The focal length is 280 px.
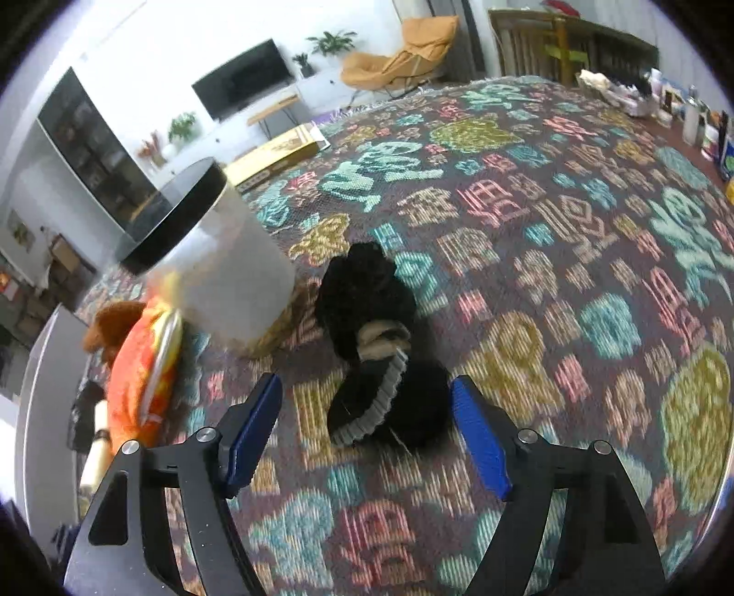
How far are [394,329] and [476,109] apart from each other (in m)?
0.36

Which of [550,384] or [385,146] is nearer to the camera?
[550,384]

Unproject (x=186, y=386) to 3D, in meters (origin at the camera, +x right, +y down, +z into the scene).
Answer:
(-0.148, 0.071, 0.196)

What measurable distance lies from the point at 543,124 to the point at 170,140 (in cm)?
325.9

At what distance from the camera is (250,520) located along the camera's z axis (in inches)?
4.78

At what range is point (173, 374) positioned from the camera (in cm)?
19.9

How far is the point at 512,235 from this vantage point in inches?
6.83

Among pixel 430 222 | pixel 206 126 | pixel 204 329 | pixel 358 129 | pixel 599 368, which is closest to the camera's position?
pixel 599 368

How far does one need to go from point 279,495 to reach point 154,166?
3460mm

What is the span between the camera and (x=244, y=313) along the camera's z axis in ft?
0.52

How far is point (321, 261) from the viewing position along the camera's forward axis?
0.22 m

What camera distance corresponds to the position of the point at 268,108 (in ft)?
6.47

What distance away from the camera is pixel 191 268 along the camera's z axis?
121mm

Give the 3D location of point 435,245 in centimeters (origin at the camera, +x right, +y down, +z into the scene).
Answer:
(5.0, -4.0, 19.0)

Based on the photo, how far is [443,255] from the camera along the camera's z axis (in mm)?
183

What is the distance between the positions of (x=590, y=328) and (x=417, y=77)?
1.77m

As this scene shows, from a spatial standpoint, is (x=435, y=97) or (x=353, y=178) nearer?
(x=353, y=178)

